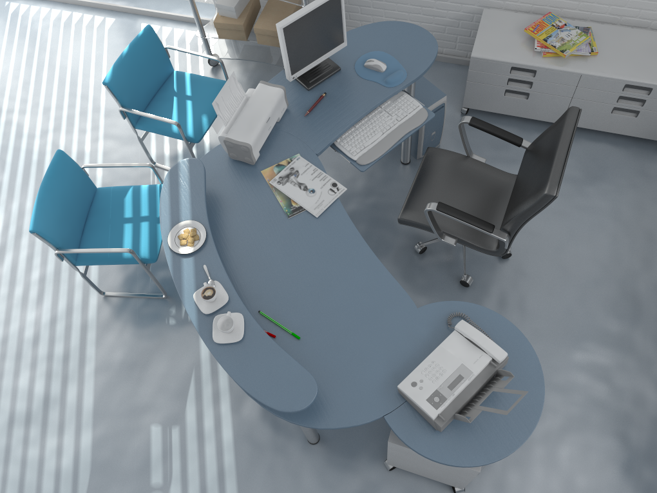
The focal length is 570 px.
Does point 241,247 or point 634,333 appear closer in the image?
point 241,247

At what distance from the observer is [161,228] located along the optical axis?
2377mm

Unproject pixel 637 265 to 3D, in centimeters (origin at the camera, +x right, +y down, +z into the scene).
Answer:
(167, 10, 309)

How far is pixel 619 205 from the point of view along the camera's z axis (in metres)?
3.28

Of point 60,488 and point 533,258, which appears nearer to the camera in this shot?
point 60,488

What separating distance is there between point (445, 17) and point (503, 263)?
167cm

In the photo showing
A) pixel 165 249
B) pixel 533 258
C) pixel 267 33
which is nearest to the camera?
pixel 165 249

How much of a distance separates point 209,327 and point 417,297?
4.39 ft

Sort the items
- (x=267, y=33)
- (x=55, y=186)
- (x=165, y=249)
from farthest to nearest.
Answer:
1. (x=267, y=33)
2. (x=55, y=186)
3. (x=165, y=249)

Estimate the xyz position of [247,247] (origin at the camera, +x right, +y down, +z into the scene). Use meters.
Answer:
(-0.35, 0.00, 2.46)

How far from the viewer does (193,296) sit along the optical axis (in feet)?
7.20

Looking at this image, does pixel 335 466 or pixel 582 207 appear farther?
pixel 582 207

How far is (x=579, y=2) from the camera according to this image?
3.31m

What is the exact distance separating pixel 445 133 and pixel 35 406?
2.84 metres

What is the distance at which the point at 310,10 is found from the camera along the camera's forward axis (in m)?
2.56

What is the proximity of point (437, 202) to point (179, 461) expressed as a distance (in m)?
1.80

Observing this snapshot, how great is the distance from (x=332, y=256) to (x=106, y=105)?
248cm

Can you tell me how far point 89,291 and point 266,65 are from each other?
1.97 m

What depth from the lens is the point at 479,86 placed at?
3472 mm

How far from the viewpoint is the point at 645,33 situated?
3.26m

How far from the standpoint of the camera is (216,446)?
2803mm

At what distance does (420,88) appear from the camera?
328 centimetres

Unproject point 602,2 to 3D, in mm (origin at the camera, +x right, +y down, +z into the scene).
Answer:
(1570, -1395, 3273)
